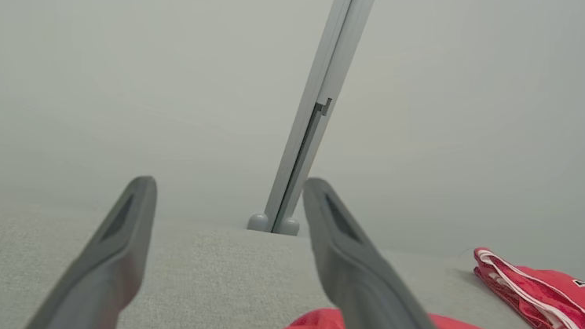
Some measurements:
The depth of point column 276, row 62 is 68 cm.
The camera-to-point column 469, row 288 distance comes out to 52 cm.
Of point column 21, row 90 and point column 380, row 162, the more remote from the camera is point column 380, row 162.
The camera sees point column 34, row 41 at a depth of 56 cm.
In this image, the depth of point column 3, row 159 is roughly 62 cm.
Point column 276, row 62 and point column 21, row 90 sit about 43 cm from each other.
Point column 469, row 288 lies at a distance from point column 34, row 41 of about 73 cm.
